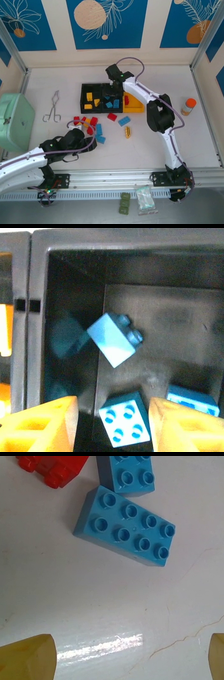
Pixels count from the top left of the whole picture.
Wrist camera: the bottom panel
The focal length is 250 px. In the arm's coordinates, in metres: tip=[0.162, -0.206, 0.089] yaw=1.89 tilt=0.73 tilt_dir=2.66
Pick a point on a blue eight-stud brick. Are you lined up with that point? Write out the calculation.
Blue eight-stud brick: pixel (124, 526)
Spot straight below the gripper: (67, 613)
Error right in the image ≈ 0.030 m
Error up in the image ≈ 0.055 m
Image right, in the arm's axes = (cos(yaw), sin(yaw)) = (cos(1.89), sin(1.89)) = (-0.314, 0.949)
Image up, in the arm's axes = (-sin(yaw), cos(yaw)) = (-0.949, -0.314)
Move = error right * image right + error up * image up = 0.030 * (-0.314, 0.949) + 0.055 * (-0.949, -0.314) = (-0.062, 0.011) m
Target = tip + move = (0.162, -0.206) + (-0.062, 0.011) = (0.100, -0.195) m
Length of the move = sqrt((-0.062)^2 + 0.011^2) = 0.063 m
Lined up (within 0.02 m)? 0.063 >= 0.02, so no
